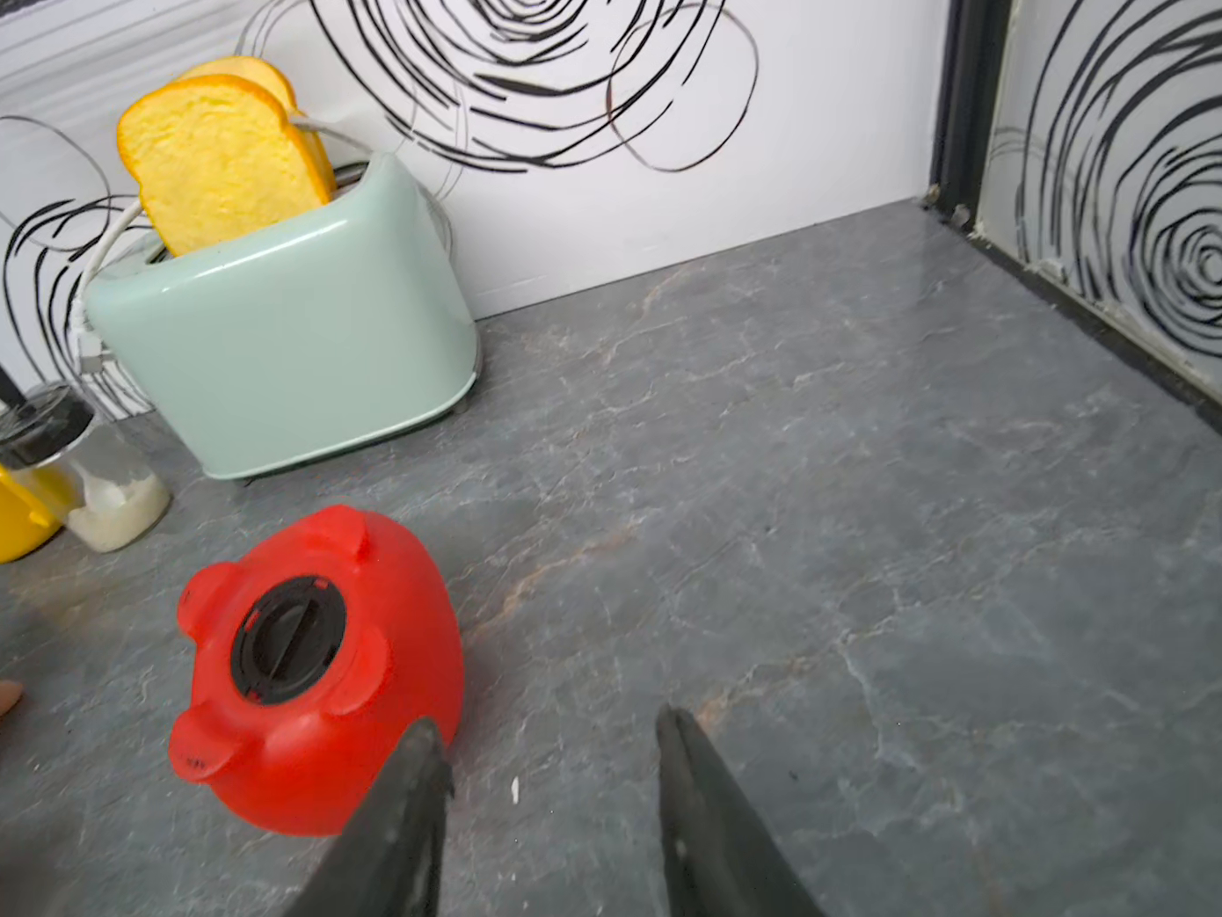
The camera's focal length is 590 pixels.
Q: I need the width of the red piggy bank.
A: 9.9 cm
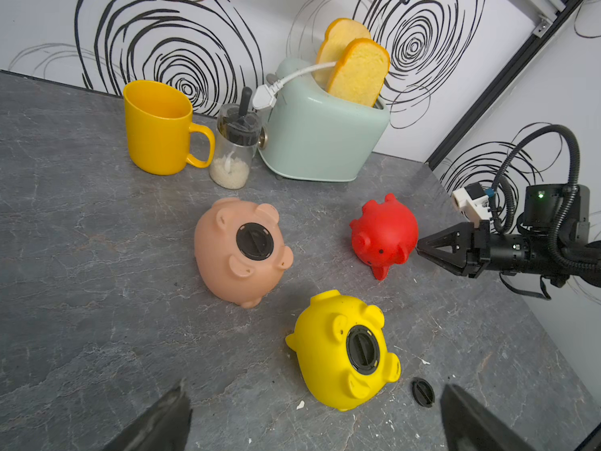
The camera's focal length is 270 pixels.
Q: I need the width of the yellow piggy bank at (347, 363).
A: 9.8 cm
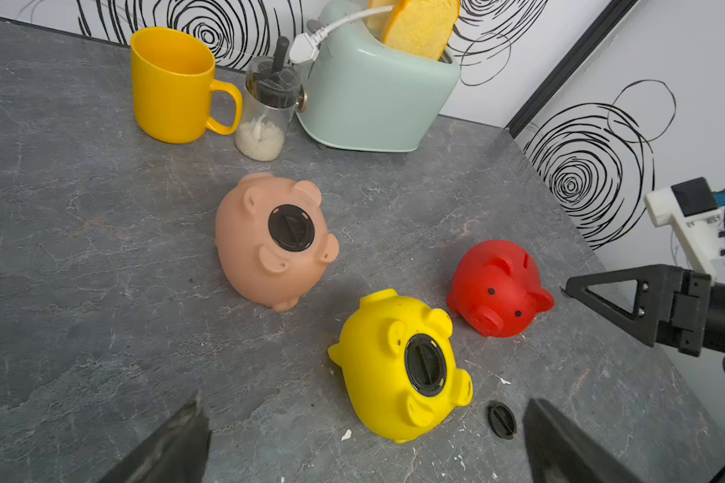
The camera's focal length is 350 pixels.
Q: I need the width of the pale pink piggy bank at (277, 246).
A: 10.8 cm
